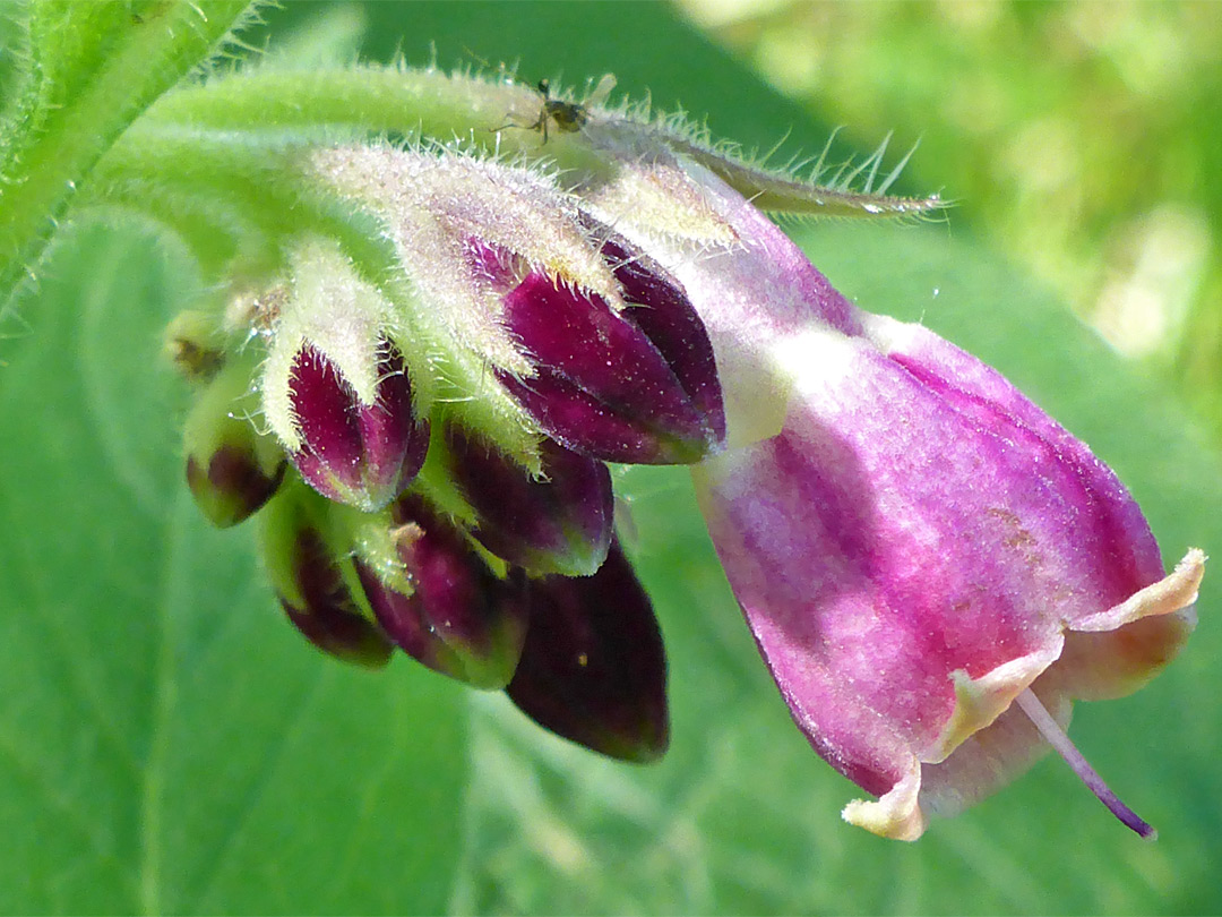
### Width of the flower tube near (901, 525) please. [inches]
Around 0.3 inches, I'd say.

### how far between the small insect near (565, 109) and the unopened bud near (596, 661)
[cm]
Just about 1.3 centimeters.

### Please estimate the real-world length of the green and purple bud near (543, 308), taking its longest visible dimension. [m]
It's 0.010 meters long.

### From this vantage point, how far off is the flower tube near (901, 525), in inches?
Maybe 1.8 inches.

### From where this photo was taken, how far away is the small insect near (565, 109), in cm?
5.2 centimeters.

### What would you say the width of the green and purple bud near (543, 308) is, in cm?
Something like 0.5 centimeters.

